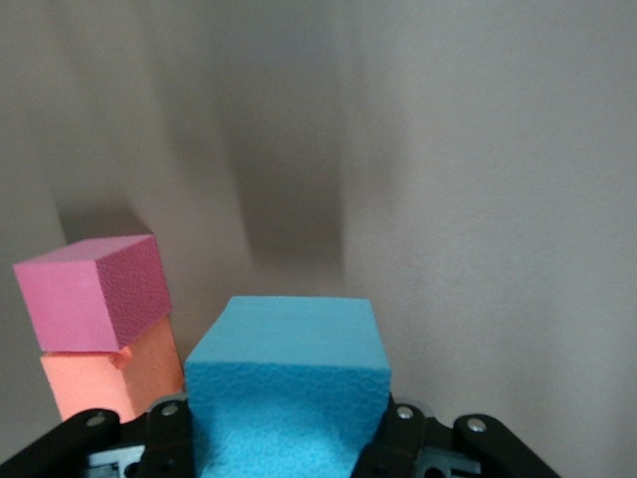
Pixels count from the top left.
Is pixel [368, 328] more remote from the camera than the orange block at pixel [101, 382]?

No.

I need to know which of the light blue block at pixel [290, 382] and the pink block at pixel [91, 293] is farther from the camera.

The pink block.

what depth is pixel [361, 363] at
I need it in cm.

11.2 cm.

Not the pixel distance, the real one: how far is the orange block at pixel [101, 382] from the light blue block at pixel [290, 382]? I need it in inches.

7.6 in.

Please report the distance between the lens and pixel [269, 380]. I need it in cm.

11.2 cm.

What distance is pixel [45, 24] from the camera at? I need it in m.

0.245 m.

